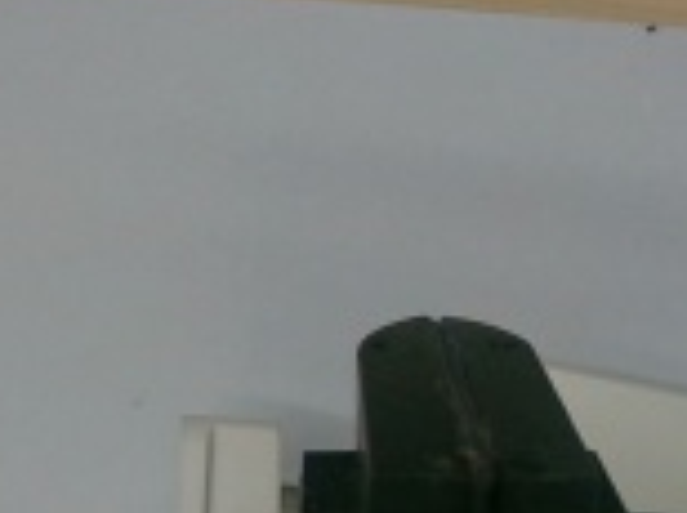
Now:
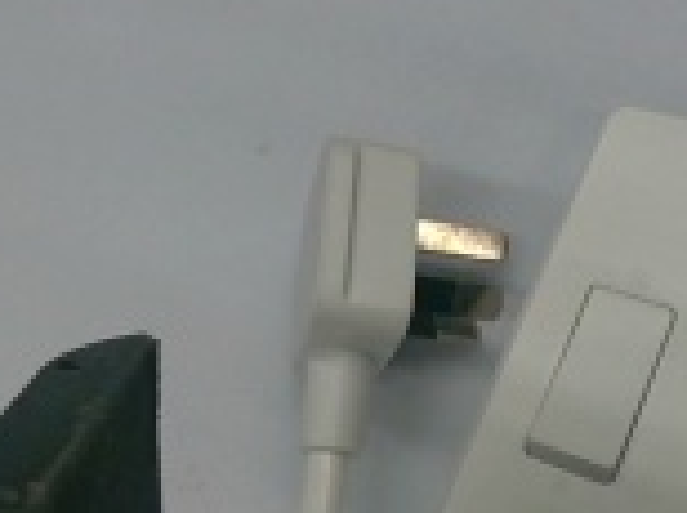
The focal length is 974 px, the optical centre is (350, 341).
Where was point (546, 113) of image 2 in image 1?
hidden
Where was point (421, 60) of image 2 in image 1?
[295, 295]
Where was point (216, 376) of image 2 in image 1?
out of view
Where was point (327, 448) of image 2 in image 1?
out of view
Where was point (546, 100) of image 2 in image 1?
hidden
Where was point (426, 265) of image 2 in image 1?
out of view
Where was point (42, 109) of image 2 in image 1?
out of view
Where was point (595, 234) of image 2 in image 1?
hidden
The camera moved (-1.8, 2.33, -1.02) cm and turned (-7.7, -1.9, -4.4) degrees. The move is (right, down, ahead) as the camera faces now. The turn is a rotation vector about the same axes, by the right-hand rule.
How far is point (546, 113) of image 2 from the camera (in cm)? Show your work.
In image 1: hidden, so can't triangulate
Estimated depth ≈ 19.5 cm
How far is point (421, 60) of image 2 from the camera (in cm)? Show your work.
In image 1: (295, 295)
Lens distortion: small
Corrected for the turn = (295, 295) rotated by (7.7, 1.9, 4.4) degrees = (336, 160)
Parallax in y = 160 - 60 = 100 px
Pixels from centre = 160 - 341 = -181 px
Depth = (focal length * move down - pixels from centre * move ahead) / parallax = (974 * 2.33 - (-181) * (-1.02)) / 100 = (2269.42 - 184.62) / 100 = 2084.8 / 100 = 20.8 cm
